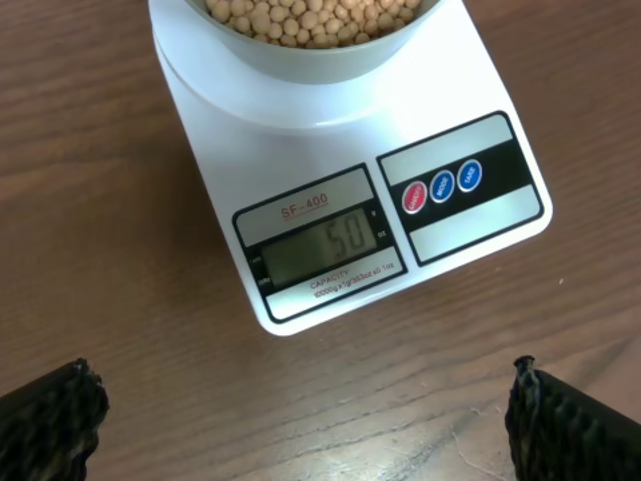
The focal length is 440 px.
**For alignment with the display, is a left correction of the hand required?**
No.

**Euclidean distance, fingertips → the bowl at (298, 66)? Reply in plain English.**
Right now, the bowl is 128 millimetres from the gripper tips.

**how far in front of the tool tip is the scale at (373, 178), along the approach
Reply in plain English.**
For the fingertips to be even with the scale, the arm must advance 128 millimetres.

**by how far is the scale above or below the gripper axis in the wrist cam image
Reply in plain English.**
In the gripper's frame, the scale sits relative to its pointing line, up or down, at 8 millimetres up.

**How far does the scale sit to either side of the jaws? Reply in plain English.**
Measured left/right from the fingertips, the scale sits 31 millimetres right.

